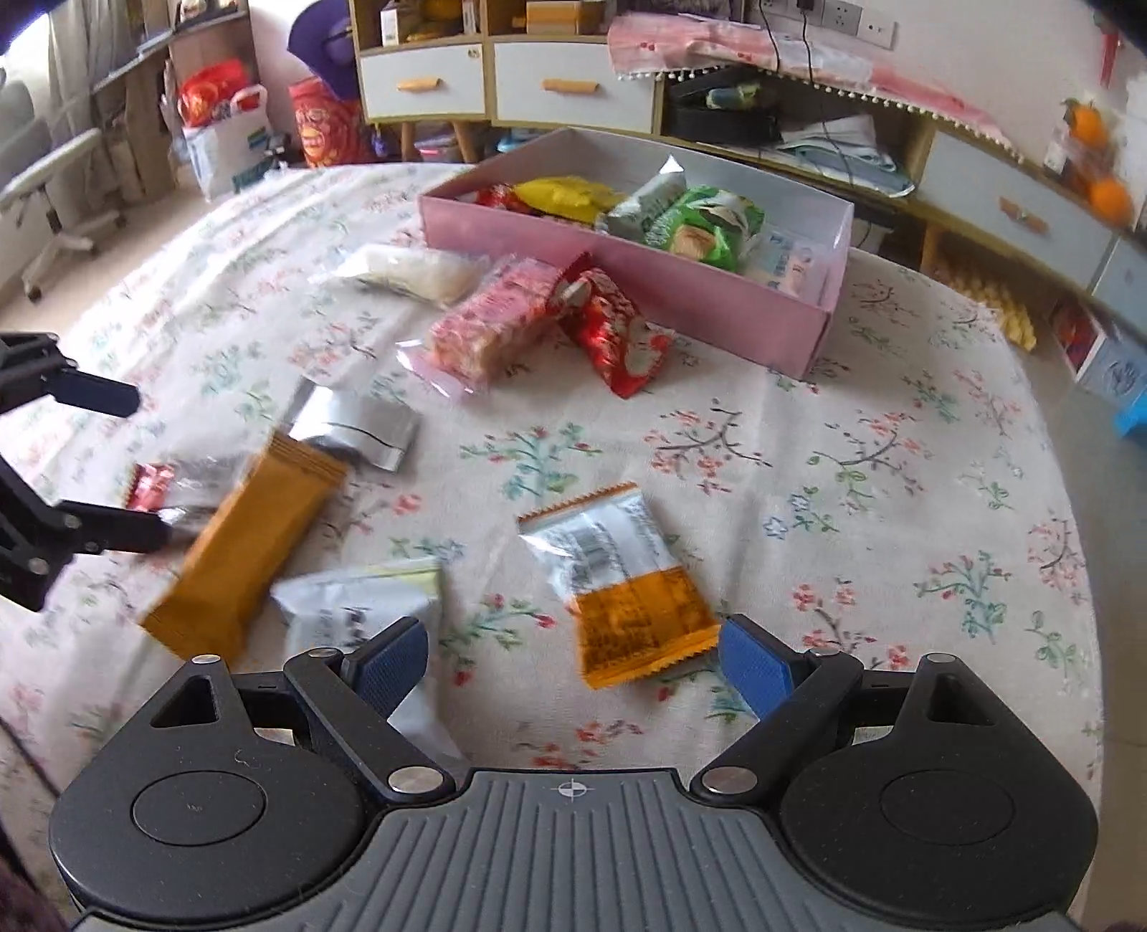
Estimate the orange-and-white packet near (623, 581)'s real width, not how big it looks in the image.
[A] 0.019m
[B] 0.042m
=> B
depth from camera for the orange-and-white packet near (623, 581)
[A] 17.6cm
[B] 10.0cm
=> A
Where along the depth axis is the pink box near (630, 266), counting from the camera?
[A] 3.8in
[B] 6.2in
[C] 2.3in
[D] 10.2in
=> D
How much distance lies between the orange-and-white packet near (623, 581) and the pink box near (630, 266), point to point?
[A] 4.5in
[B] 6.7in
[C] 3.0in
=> B
